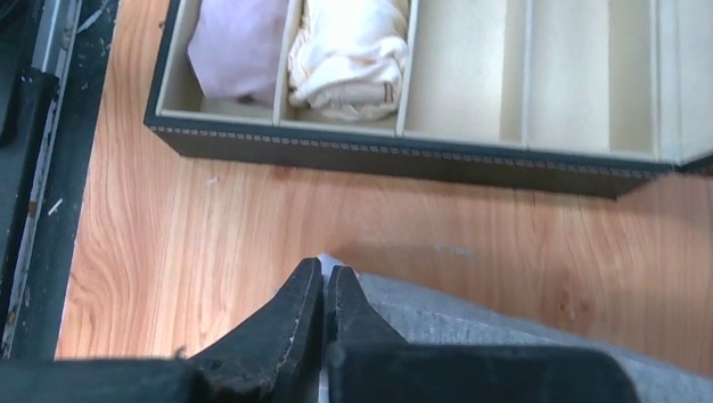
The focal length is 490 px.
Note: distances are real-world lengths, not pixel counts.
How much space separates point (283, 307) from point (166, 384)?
72 mm

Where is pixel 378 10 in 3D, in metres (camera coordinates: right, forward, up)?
(0.011, 0.239, 0.092)

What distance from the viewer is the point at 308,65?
0.236m

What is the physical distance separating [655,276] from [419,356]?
0.271m

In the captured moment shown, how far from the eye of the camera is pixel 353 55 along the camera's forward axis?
0.738 feet

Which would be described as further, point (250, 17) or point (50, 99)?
point (50, 99)

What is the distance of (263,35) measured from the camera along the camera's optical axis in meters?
0.258

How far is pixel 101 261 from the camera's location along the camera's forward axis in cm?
26.9

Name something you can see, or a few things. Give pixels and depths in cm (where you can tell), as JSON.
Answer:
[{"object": "cream roll", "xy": [353, 30], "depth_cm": 22.7}, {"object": "pinkish roll", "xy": [238, 25], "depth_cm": 25.3}, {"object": "grey fabric", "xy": [506, 327]}]

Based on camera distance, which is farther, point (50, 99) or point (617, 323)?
point (50, 99)

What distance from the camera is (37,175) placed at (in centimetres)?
29.4

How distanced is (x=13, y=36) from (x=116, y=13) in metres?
0.063

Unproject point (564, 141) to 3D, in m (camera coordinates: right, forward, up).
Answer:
(0.115, 0.273, 0.033)

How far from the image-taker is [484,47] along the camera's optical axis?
28.7 cm

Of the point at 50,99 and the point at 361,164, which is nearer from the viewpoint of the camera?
the point at 361,164

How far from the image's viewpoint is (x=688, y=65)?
0.755 ft

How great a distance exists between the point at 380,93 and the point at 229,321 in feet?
0.469

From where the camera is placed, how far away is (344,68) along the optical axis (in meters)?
0.225
